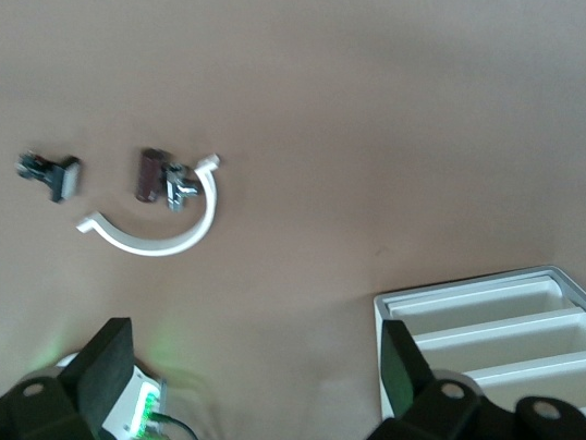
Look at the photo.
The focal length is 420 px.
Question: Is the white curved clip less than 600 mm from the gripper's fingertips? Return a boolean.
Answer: true

